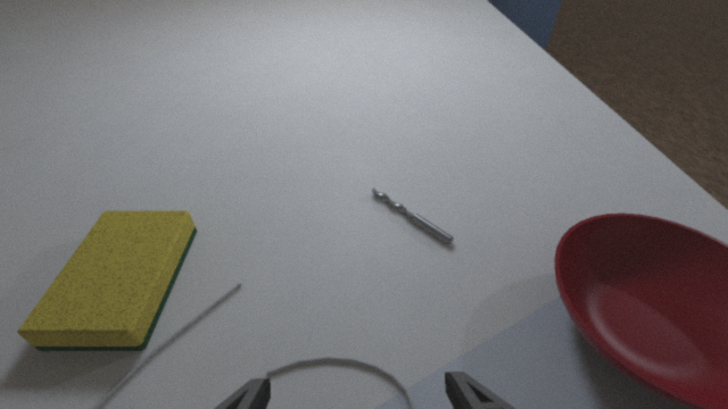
The direct distance between the spot at (625, 118) and the sponge at (113, 284) works out to 200.6 centimeters.
The z-distance from the camera to the sponge at (113, 284) is 27.0 centimeters.
The distance between the camera and the bowl at (651, 302) comes out to 28.4 centimeters.
The z-distance from the camera to the spot at (345, 362) is 25.5 centimeters.
Measured in 3D, the distance from the bowl at (651, 302) to the spot at (345, 362) is 22.9 centimeters.
The image puts the spot at (294, 305) at a depth of 28.7 centimeters.
The depth of the spot at (346, 405) is 23.5 centimeters.
